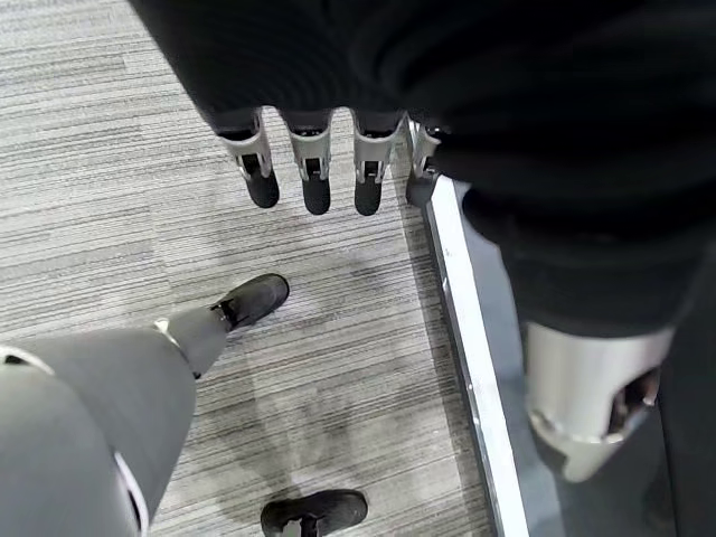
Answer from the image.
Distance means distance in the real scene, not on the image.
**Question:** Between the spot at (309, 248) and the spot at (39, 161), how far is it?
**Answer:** Roughly 16.5 inches

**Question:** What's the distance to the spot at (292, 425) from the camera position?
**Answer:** Roughly 23.3 inches

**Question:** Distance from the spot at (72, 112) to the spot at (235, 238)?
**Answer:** Roughly 11.9 inches

